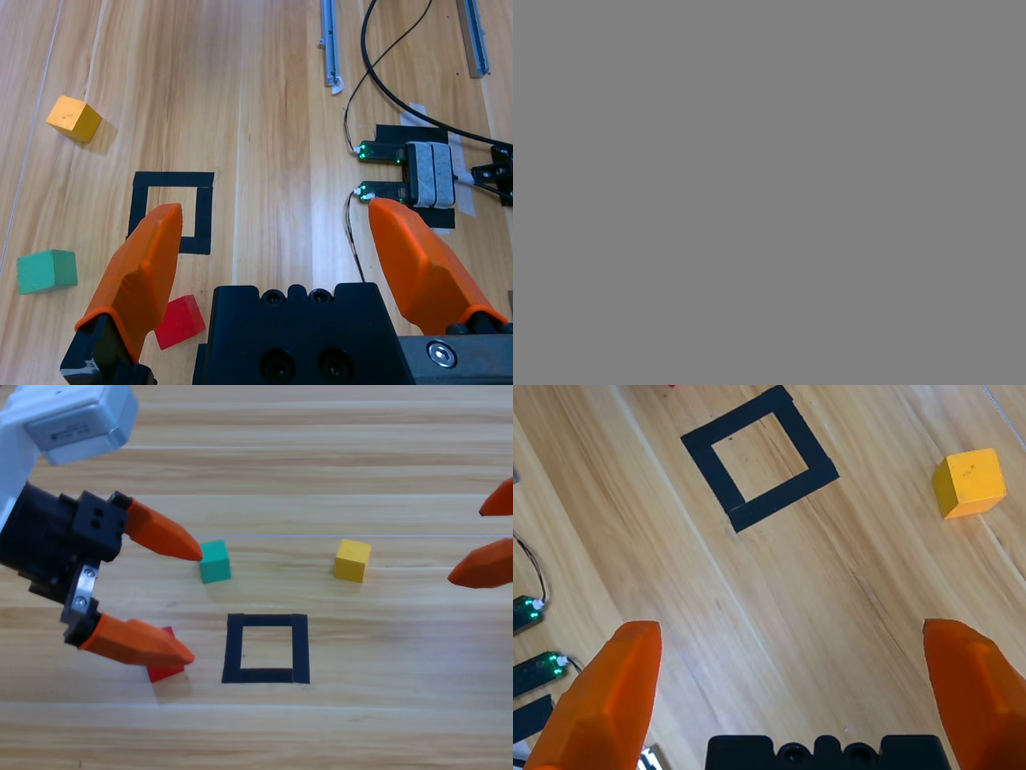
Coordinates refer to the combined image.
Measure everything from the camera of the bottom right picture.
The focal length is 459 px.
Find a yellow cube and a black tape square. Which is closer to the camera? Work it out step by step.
Yellow cube: pixel (969, 482), depth ≈ 35.3 cm
Black tape square: pixel (758, 455), depth ≈ 39.9 cm
Depths: 35.3 < 39.9
Closer to the camera: yellow cube
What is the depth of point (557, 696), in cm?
37.3
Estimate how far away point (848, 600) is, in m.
0.38
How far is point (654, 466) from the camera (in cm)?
39.9
